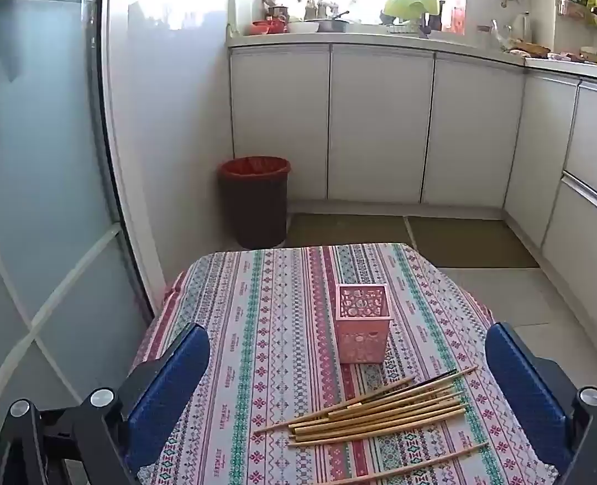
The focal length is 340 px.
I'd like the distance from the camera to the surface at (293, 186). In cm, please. 145.8
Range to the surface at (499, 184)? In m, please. 1.308
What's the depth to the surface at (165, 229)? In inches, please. 34.5
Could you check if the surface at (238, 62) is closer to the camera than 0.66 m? no
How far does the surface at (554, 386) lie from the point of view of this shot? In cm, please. 6.6
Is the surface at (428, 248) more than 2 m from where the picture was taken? no
